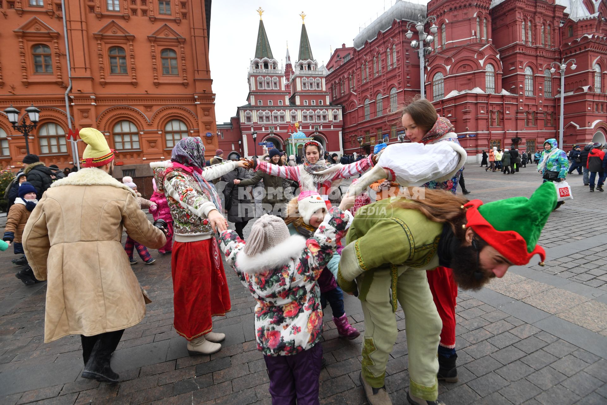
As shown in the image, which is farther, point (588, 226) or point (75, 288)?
point (588, 226)

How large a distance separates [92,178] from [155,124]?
20157 millimetres

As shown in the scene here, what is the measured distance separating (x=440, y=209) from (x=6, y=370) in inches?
155

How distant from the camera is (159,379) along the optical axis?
2494 millimetres

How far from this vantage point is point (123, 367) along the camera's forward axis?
8.80 feet

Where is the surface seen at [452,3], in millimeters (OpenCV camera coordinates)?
(15947, -21223, 31750)

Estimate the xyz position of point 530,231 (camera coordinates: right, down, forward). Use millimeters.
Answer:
(984, 124, 1289)

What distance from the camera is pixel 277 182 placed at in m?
5.86

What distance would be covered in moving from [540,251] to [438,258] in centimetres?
51

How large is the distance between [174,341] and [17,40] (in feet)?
81.5

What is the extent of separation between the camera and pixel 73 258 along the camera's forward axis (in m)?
2.21

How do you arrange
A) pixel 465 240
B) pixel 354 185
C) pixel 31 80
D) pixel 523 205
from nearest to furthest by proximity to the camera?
1. pixel 523 205
2. pixel 465 240
3. pixel 354 185
4. pixel 31 80

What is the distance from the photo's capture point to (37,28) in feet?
60.2

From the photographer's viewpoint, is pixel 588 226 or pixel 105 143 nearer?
pixel 105 143

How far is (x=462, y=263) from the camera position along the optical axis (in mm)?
1526

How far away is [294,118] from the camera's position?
53000 millimetres

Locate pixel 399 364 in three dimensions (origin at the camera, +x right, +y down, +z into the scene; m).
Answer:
(0.81, 1.37, 2.51)

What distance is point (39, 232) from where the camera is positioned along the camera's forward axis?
89.6 inches

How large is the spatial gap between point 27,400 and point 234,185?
434cm

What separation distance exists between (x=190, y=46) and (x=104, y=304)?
22.0 metres

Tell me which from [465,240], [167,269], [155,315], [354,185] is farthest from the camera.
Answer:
[167,269]

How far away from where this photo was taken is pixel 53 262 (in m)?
2.20

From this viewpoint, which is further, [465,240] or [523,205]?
[465,240]
